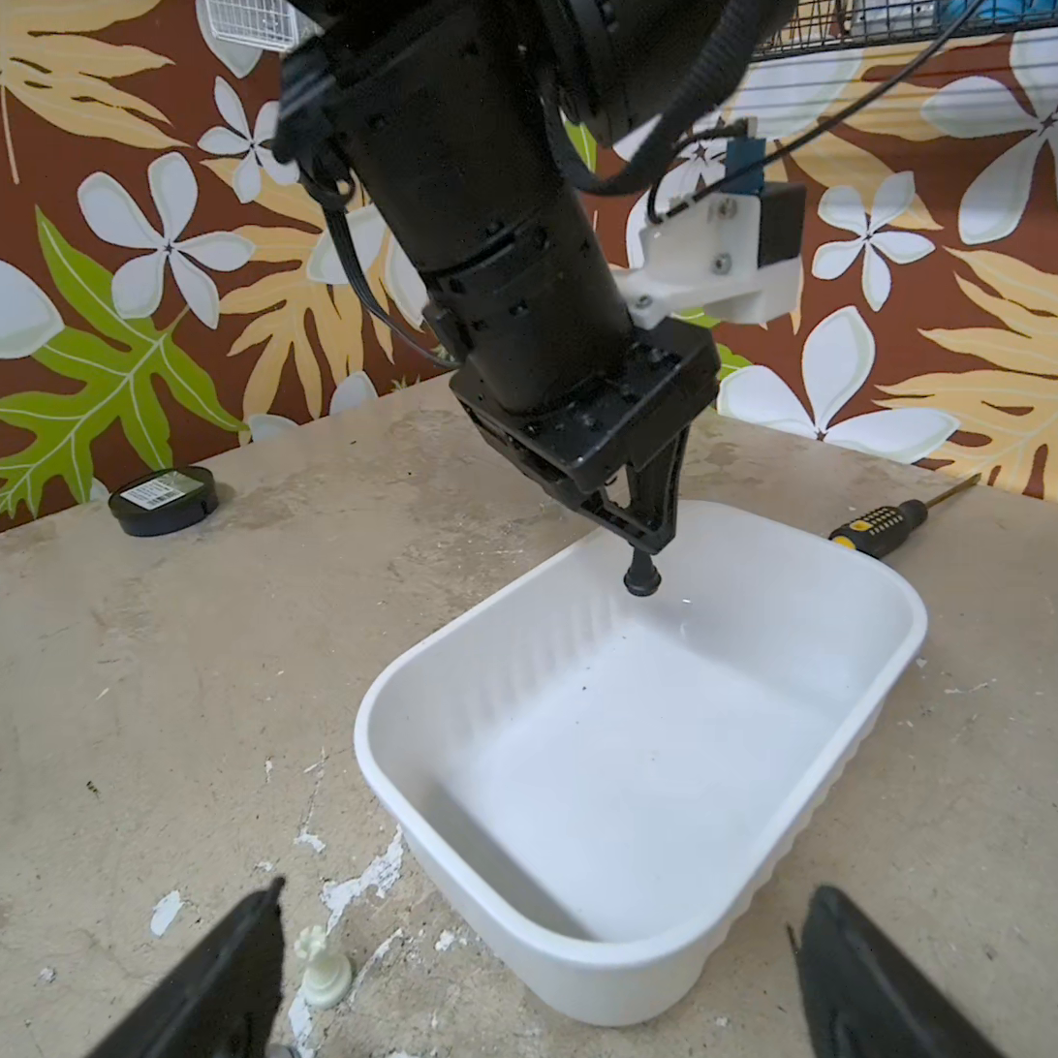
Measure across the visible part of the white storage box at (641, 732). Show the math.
True span ≈ 16.5 cm
Edges: (469, 611), (792, 838)
Span in the image = √((792 − 469)² + (838 − 611)²) = 395 px
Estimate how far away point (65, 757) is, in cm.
34.8
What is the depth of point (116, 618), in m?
0.446
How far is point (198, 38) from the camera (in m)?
0.580
